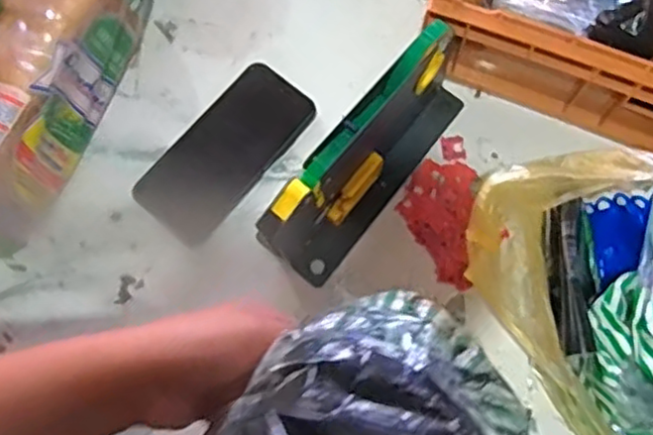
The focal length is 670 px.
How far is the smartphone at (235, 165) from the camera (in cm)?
60.4
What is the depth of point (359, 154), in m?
0.513
